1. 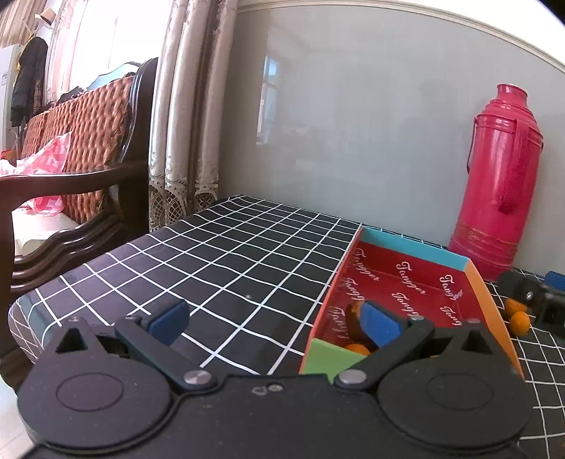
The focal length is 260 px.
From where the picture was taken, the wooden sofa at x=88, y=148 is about 26 inches away.
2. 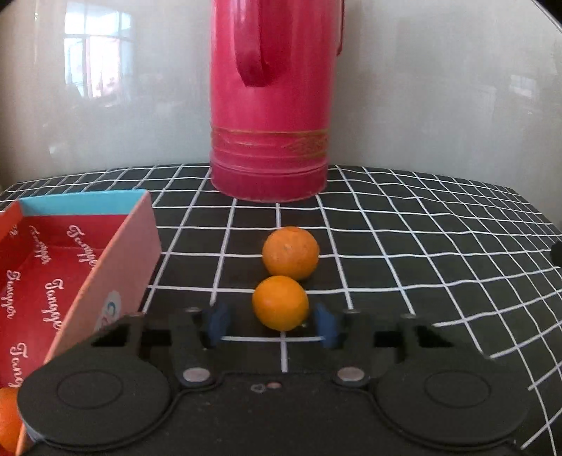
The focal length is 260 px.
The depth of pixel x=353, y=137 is 15 inches.
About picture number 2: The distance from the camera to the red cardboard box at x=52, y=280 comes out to 6 inches.
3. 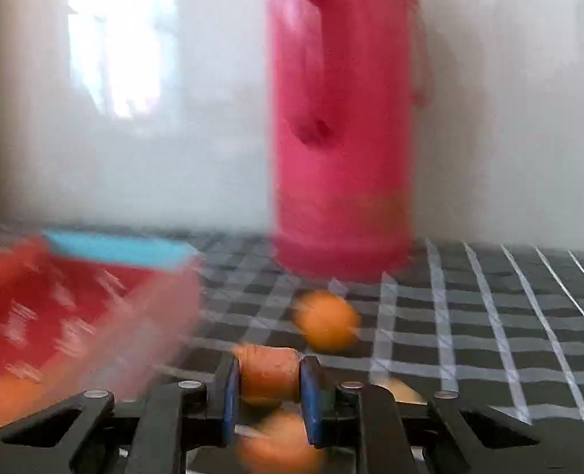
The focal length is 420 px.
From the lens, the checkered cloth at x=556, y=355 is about 10 inches away.
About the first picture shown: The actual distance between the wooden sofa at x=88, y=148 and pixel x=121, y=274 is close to 26 inches.
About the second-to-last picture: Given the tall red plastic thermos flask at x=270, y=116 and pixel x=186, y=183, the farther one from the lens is pixel x=186, y=183.
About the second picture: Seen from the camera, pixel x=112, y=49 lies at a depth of 11 inches.
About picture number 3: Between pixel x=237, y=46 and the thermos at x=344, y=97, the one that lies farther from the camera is pixel x=237, y=46.
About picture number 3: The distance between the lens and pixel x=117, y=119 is 23 inches.
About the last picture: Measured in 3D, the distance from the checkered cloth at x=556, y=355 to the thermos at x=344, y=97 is 11 inches.
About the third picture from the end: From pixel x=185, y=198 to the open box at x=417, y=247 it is 20 inches.
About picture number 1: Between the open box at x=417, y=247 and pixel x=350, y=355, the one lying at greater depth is the open box at x=417, y=247.
